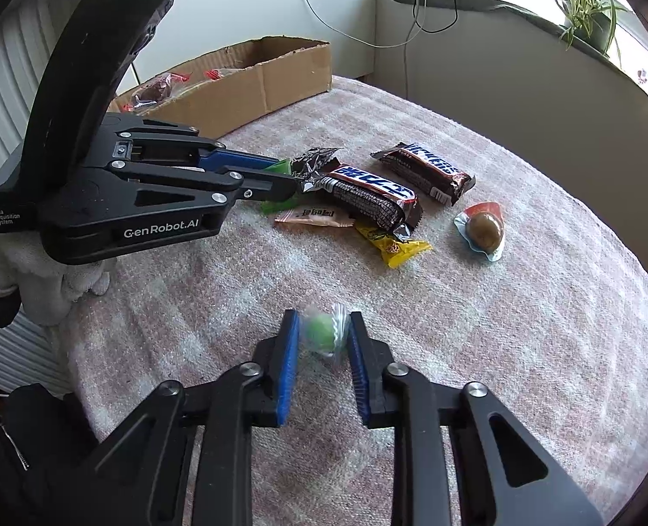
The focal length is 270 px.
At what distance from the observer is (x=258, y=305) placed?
0.447 feet

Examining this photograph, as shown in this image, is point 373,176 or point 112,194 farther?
point 373,176

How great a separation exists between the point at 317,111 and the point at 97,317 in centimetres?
27.2

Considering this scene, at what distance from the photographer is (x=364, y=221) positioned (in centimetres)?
15.7

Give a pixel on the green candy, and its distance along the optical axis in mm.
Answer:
[320,333], 120 mm

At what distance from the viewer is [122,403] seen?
0.336 ft

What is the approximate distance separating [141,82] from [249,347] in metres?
0.415

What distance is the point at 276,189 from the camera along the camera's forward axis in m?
0.157

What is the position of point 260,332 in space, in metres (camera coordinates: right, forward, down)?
(-0.032, 0.129, 0.035)

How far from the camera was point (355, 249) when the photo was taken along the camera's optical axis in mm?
155

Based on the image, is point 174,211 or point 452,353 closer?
point 174,211

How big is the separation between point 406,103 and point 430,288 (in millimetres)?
229

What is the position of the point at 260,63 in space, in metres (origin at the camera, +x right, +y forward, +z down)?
(-0.058, 0.190, -0.185)

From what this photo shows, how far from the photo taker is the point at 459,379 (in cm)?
11.1

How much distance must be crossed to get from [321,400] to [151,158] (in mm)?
160

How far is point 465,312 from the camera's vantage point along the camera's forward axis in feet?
0.429

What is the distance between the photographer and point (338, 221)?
15.7 cm

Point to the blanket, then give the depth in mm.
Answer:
(511,345), 117 mm

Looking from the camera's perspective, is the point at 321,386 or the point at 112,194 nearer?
the point at 112,194
